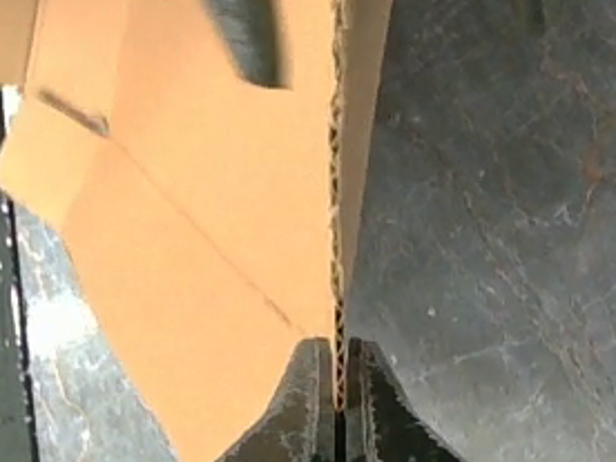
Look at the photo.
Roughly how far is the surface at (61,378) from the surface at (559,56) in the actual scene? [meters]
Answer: ~0.287 m
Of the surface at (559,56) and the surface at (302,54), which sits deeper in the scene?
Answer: the surface at (559,56)
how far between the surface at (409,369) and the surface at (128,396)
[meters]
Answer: ~0.145 m
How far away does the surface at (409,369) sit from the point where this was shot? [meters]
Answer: ~0.370 m
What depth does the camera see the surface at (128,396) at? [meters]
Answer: ~0.429 m
